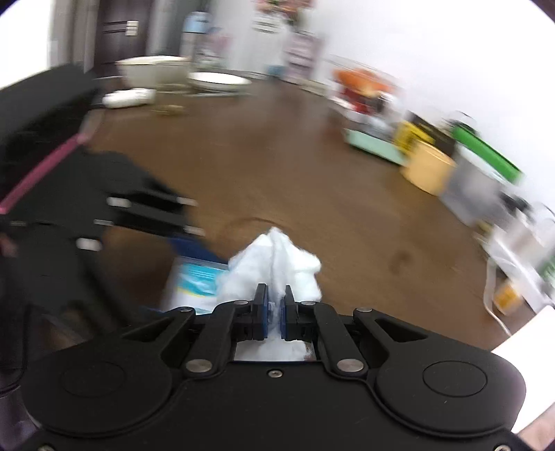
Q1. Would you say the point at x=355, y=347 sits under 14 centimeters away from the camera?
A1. Yes.

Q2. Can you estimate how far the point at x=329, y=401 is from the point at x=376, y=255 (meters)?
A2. Around 0.252 meters.

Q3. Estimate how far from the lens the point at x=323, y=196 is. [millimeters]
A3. Around 337 millimeters.

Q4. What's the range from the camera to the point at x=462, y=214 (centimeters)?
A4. Around 39.5 centimeters.

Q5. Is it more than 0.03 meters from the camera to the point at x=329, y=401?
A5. Yes.

